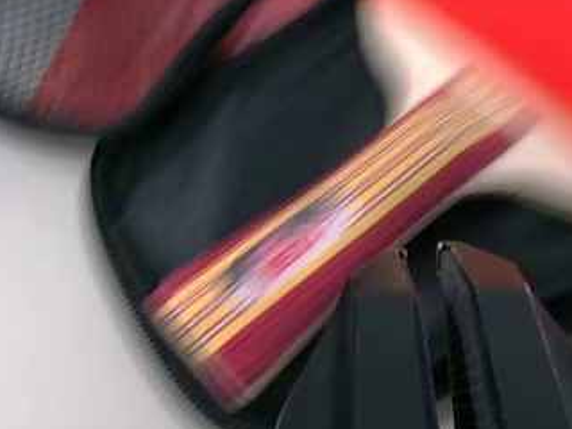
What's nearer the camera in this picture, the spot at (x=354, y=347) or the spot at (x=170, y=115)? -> the spot at (x=354, y=347)
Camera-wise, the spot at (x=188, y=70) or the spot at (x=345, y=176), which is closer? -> the spot at (x=345, y=176)
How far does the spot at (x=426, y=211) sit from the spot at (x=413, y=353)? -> 9.3 cm
